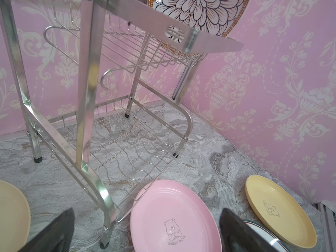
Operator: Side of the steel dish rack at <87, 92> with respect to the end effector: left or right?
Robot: Left
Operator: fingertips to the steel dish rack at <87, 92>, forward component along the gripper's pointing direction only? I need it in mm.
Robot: 78 mm
